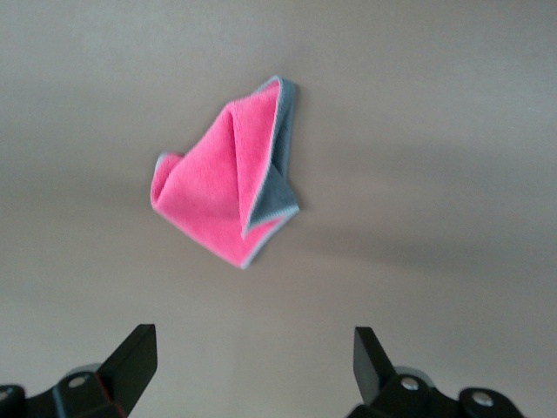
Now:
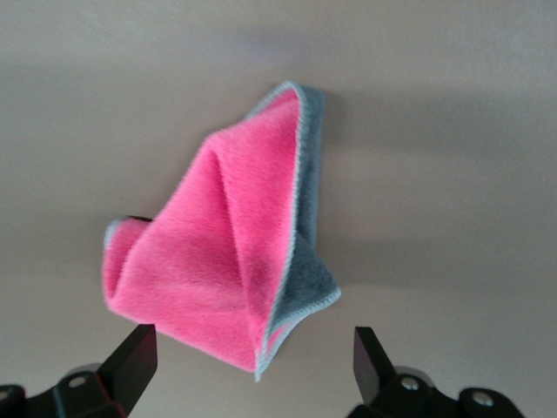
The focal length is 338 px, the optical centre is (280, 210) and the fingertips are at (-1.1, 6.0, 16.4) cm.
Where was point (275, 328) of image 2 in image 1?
[255, 224]
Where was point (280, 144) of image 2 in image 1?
[268, 110]
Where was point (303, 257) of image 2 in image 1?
[277, 182]
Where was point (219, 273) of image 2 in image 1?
[225, 189]
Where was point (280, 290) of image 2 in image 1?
[260, 196]
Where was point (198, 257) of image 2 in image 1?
[214, 177]
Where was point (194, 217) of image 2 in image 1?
[214, 151]
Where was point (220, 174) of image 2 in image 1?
[232, 126]
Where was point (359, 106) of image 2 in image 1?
[318, 96]
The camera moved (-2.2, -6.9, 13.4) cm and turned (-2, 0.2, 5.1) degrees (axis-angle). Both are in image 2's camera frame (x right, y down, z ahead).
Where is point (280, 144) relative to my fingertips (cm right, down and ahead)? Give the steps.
Match in image 1: (268, 110)
Lens distortion: small
With the camera's turn undone = (268, 110) rotated by (2, -0.2, -5.1) degrees = (257, 99)
Shift in y = 99 - 144 = -45 px
Pixels from centre = 99 - 210 = -111 px
Depth = (focal length × move down - pixels from centre × move ahead) / shift = (338 × (-6.9) - (-111) × 13.4) / (-45) = (-2332.2 - (-1487.4)) / (-45) = -844.8 / (-45) = 18.8 cm
Right of the camera = (x - centre x) × depth / focal length = (280 - 280) × 18.8 / 338 = 0.0 cm
Down from the camera = (y - centre y) × depth / focal length = (144 - 210) × 18.8 / 338 = -3.7 cm
From the fingertips = (right, down, depth) - fingertips = (0.0, -3.7, 18.8) - (-1.1, 6.0, 16.4) = (1.1, -9.7, 2.4) cm
Would the fingertips close on that exact spot? no
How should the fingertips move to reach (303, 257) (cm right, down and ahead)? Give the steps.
Match in image 1: (277, 182)
Lens distortion: small
With the camera's turn undone = (277, 182) rotated by (2, -0.2, -5.1) degrees = (273, 171)
Shift in y = 171 - 257 = -86 px
Pixels from centre = 171 - 210 = -39 px
Depth = (focal length × move down - pixels from centre × move ahead) / shift = (338 × (-6.9) - (-39) × 13.4) / (-86) = (-2332.2 - (-522.6)) / (-86) = -1809.6 / (-86) = 21.0 cm
Right of the camera = (x - centre x) × depth / focal length = (303 - 280) × 21.0 / 338 = 1.4 cm
Down from the camera = (y - centre y) × depth / focal length = (257 - 210) × 21.0 / 338 = 2.9 cm
From the fingertips = (right, down, depth) - fingertips = (1.4, 2.9, 21.0) - (-1.1, 6.0, 16.4) = (2.5, -3.1, 4.6) cm
Would the fingertips close on that exact spot? no
